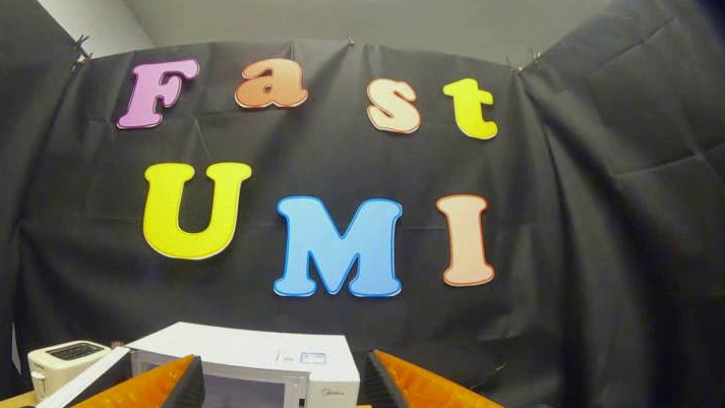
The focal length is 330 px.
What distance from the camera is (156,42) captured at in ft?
6.978

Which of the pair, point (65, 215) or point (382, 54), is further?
point (382, 54)

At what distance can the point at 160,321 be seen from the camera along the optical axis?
2.327 feet

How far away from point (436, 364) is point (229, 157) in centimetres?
92.4

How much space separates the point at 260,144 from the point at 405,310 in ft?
2.271

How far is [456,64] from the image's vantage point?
1206mm

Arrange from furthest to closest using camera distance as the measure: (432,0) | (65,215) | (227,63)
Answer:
1. (432,0)
2. (227,63)
3. (65,215)

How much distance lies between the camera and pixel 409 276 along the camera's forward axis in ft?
2.931

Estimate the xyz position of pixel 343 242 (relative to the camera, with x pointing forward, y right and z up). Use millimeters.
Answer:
(891, -52, -121)

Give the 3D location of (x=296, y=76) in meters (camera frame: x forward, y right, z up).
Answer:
(1.037, -0.207, 0.505)

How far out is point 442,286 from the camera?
2.947ft

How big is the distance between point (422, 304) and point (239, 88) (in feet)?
3.176

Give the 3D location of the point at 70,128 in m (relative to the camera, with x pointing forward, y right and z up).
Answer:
(0.775, -0.999, 0.335)

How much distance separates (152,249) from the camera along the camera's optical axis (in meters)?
0.762

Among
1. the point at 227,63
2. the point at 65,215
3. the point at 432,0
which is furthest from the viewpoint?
the point at 432,0

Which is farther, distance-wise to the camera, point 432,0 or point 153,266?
point 432,0

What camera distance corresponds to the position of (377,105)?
106.1cm

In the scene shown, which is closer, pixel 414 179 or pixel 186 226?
pixel 186 226

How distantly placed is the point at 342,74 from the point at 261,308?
0.912 meters

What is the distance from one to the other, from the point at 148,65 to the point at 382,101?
0.895m

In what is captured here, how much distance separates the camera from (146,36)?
1.982m

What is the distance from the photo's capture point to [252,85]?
0.993 meters

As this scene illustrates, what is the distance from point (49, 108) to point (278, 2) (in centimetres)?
184.3
